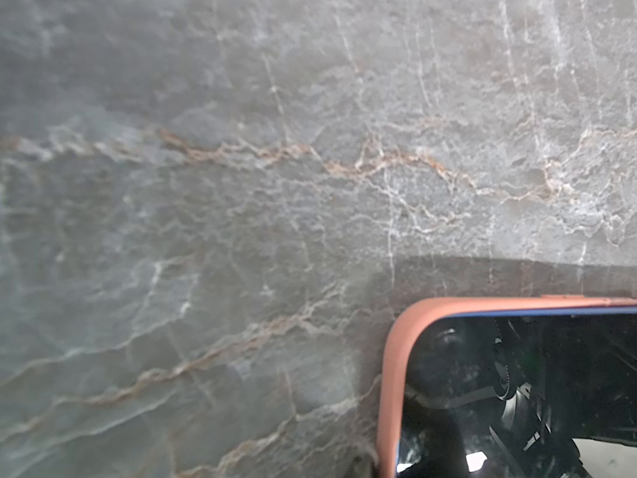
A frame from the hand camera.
distance camera the surface at (294,339)
Answer in cm.
9.2 cm

What's the z-distance of the salmon-pink phone case near (388,391) from the camera in cm?
9.1 cm

What's the depth to the surface at (70,411) in cm?
8.3 cm

What's the camera depth reading for the surface at (248,50) in cm?
8.9 cm

I want to know how far the surface at (101,305) is from the salmon-pink phone case near (388,391). Answer in cm.
5.9 cm

What depth does the camera see the surface at (226,28) at in cm?
8.8 cm

Depth reading at the surface at (101,305) in cm?
8.4 cm

How far does the surface at (148,168) lie from the point of view of this shot in cm?
8.5 cm

